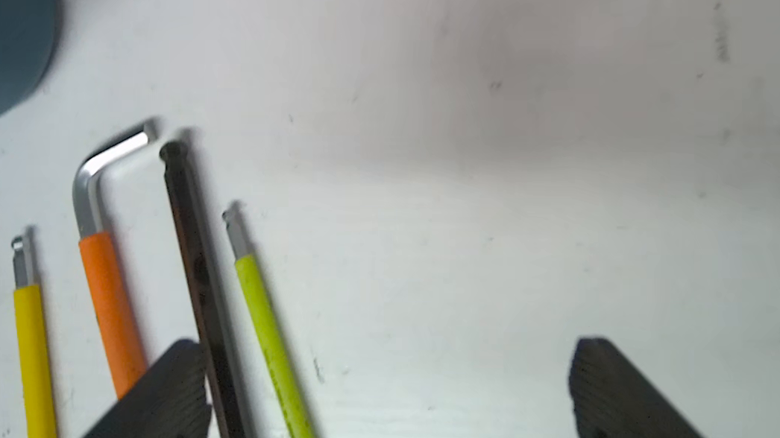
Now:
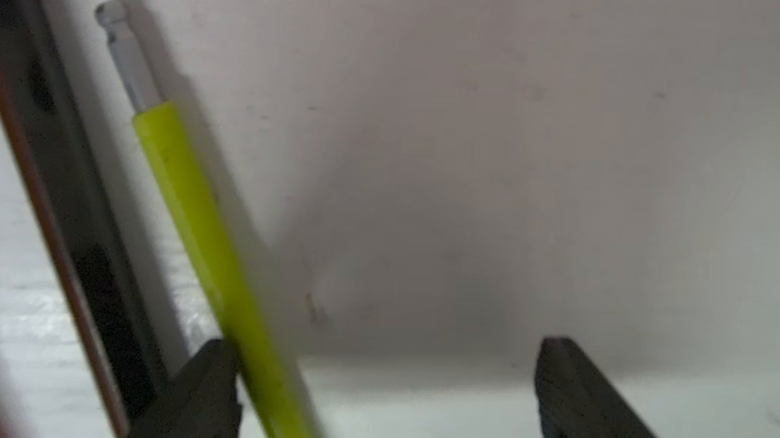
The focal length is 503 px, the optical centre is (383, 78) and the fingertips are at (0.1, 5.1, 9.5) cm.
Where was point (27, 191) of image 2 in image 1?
[191, 302]
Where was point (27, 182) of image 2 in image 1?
[193, 301]
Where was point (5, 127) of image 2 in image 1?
[186, 274]
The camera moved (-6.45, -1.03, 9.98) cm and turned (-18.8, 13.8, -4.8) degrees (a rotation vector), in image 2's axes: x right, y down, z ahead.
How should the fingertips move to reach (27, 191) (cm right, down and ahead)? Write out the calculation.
In image 1: (191, 302)
Lens distortion: small, but non-square pixels can throw off triangulation
Depth: about 8.8 cm
Right of the camera: about -6.2 cm
Down from the camera: about 1.8 cm
From the fingertips = (right, down, depth) - fingertips = (-6.2, 1.8, 8.8) - (0.1, 5.1, 9.5) = (-6.3, -3.3, -0.7) cm
Would closing now pinch that exact spot? no
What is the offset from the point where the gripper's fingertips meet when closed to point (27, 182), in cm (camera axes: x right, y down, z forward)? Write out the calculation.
In image 1: (193, 301)
Lens distortion: small, but non-square pixels can throw off triangulation
Depth: about 8.7 cm
Right of the camera = (x - centre x) * depth / focal length = (27 - 383) * 8.7 / 503 = -6.2 cm
Down from the camera = (y - centre y) * depth / focal length = (182 - 78) * 8.7 / 503 = 1.8 cm
From the fingertips = (right, down, depth) - fingertips = (-6.2, 1.8, 8.7) - (0.1, 5.1, 9.5) = (-6.3, -3.3, -0.8) cm
Would closing now pinch that exact spot? no
